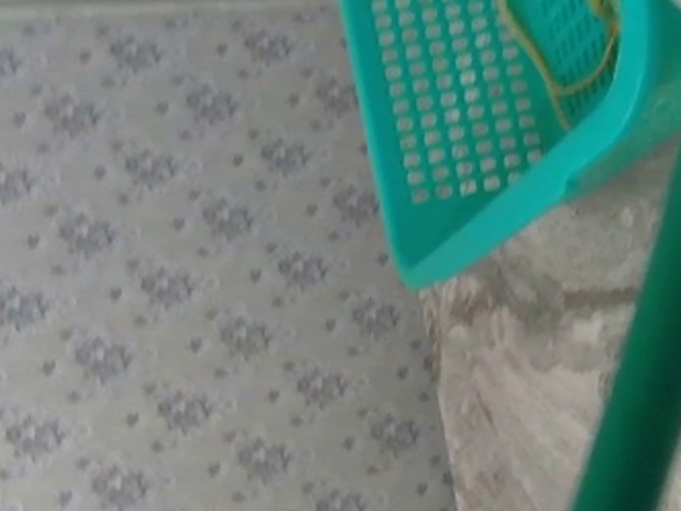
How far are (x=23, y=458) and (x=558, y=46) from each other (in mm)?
568

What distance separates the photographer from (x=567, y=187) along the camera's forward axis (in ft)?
0.813

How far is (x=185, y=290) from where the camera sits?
76.8 centimetres

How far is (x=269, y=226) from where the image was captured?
795 mm

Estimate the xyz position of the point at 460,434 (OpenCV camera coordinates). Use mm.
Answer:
(104, 153, 680)

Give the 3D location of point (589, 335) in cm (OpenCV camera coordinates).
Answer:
(14.2, 4.6, 44.7)

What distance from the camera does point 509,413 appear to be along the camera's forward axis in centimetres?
57.5

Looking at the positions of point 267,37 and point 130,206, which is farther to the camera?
point 267,37

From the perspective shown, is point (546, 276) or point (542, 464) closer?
point (546, 276)

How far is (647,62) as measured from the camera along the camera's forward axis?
198mm

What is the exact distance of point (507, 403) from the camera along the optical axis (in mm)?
573

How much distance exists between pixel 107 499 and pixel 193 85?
0.398m

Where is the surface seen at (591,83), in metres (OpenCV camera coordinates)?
(0.129, -0.089, 0.405)

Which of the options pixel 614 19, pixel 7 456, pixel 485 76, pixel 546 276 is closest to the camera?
pixel 614 19

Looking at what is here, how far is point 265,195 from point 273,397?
0.196 metres

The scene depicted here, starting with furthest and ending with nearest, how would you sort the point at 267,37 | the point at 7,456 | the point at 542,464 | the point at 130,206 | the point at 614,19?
1. the point at 267,37
2. the point at 130,206
3. the point at 7,456
4. the point at 542,464
5. the point at 614,19

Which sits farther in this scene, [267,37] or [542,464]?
[267,37]

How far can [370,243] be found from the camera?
81.2 cm

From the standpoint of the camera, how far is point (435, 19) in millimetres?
461

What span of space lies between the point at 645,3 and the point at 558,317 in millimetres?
309

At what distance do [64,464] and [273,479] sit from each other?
18.5cm

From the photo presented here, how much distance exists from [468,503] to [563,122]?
391 mm

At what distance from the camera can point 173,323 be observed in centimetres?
76.1
